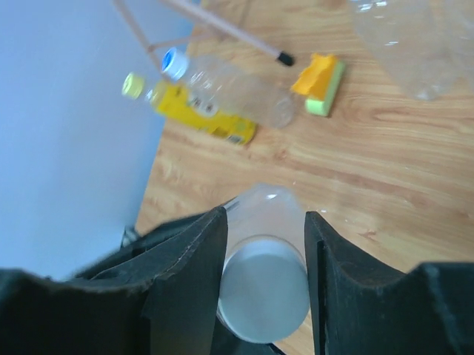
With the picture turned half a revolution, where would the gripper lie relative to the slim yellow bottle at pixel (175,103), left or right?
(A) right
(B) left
B
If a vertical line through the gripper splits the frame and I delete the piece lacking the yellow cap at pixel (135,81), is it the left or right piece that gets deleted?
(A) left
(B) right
B
